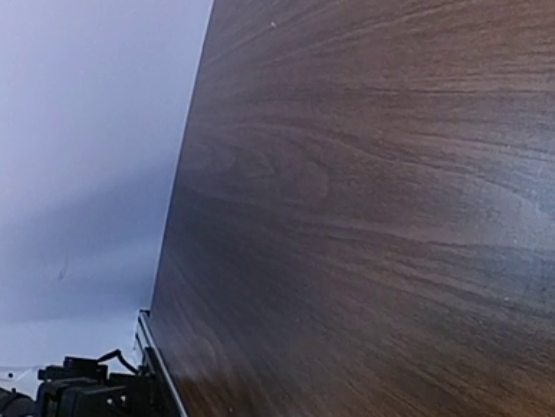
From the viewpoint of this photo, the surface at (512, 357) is 164 mm away.
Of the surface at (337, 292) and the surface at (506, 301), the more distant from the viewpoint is the surface at (337, 292).
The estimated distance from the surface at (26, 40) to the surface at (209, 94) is 309 mm.
